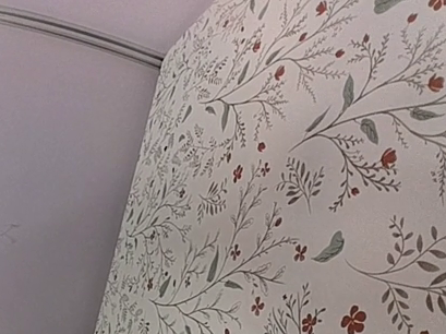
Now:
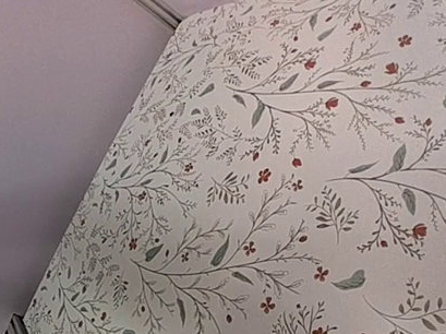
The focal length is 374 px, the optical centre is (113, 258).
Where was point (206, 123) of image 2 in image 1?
[190, 145]
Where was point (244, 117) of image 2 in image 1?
[216, 124]
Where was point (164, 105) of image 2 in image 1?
[159, 142]
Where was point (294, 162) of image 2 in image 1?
[259, 147]
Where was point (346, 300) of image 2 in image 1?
[329, 273]
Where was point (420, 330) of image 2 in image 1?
[418, 277]
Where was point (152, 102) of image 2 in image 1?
[151, 143]
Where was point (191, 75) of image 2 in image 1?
[175, 106]
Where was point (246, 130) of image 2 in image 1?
[219, 136]
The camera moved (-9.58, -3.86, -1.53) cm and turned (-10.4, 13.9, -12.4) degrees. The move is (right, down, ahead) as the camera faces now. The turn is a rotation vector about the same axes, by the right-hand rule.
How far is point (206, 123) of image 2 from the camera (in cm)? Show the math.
Same point in image 1: (190, 145)
Lens distortion: too large to triangulate
Estimated depth ≈ 46.2 cm
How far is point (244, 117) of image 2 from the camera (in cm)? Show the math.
Same point in image 1: (216, 124)
Lens distortion: too large to triangulate
Estimated depth ≈ 40.4 cm
